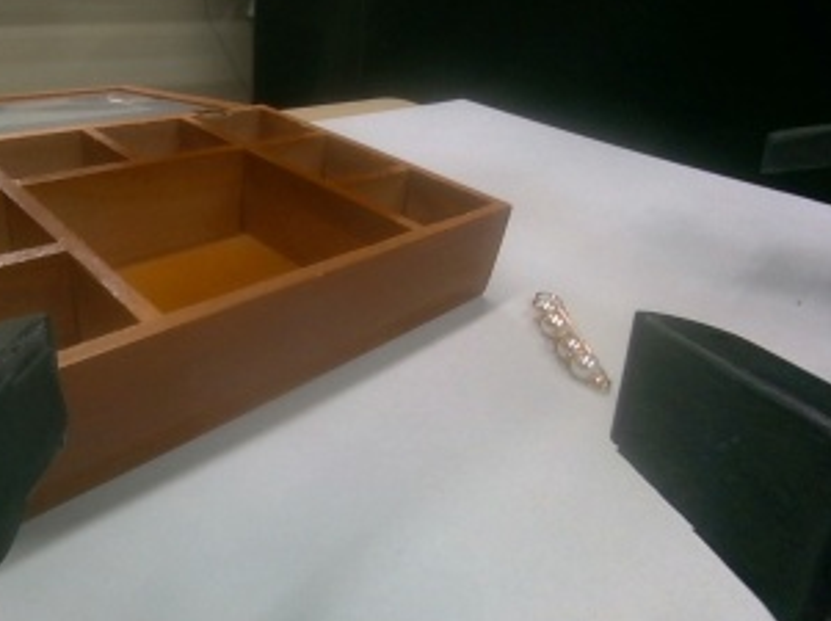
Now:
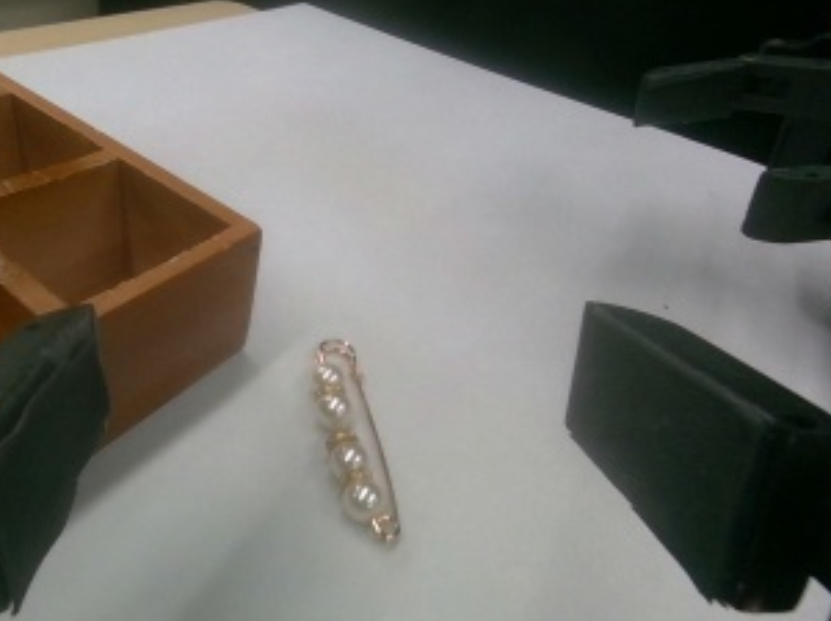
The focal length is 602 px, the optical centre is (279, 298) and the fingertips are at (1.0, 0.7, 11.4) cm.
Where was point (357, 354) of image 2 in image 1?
[563, 300]
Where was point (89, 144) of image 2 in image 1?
[389, 161]
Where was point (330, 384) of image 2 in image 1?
[549, 311]
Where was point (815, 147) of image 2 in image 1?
out of view
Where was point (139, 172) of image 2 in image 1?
[423, 176]
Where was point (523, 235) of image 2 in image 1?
[673, 253]
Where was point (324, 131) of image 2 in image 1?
[504, 182]
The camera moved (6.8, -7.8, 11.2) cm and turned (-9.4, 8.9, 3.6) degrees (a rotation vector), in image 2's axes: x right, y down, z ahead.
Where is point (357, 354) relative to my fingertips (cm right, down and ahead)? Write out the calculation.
Same point in image 1: (563, 300)
Lens distortion: small
Corrected for the turn = (563, 300) rotated by (9.4, -8.9, -3.6) degrees = (455, 189)
Disparity in y = 189 − 354 = -165 px
Pixels from centre = 189 − 298 = -109 px
Depth = (focal length × move down − pixels from centre × move ahead) / disparity = (602 × (-7.8) − (-109) × 11.2) / (-165) = (-4695.6 − (-1220.8)) / (-165) = -3474.8 / (-165) = 21.1 cm
Right of the camera = (x − centre x) × depth / focal length = (357 − 279) × 21.1 / 602 = 2.7 cm
Down from the camera = (y − centre y) × depth / focal length = (354 − 298) × 21.1 / 602 = 2.0 cm
Offset = (right, down, depth) − fingertips = (2.7, 2.0, 21.1) − (1.0, 0.7, 11.4) = (1.7, 1.3, 9.7) cm
Would the fingertips close on that exact spot? no
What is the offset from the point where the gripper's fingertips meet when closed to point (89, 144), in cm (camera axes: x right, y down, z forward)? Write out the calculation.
Same point in image 1: (389, 161)
Lens distortion: small
Corrected for the turn = (389, 161) rotated by (9.4, -8.9, -3.6) degrees = (285, 51)
Disparity in x = 285 − 89 = 196 px
Pixels from centre = 285 − 279 = 6 px
Depth = (focal length × move right − pixels from centre × move ahead) / disparity = (602 × 6.8 − 6 × 11.2) / 196 = (4093.6 − 67.2) / 196 = 4026.4 / 196 = 20.5 cm
Right of the camera = (x − centre x) × depth / focal length = (89 − 279) × 20.5 / 602 = -6.5 cm
Down from the camera = (y − centre y) × depth / focal length = (144 − 298) × 20.5 / 602 = -5.2 cm
Offset = (right, down, depth) − fingertips = (-6.5, -5.2, 20.5) − (1.0, 0.7, 11.4) = (-7.5, -5.9, 9.1) cm
Would the fingertips close on that exact spot? no
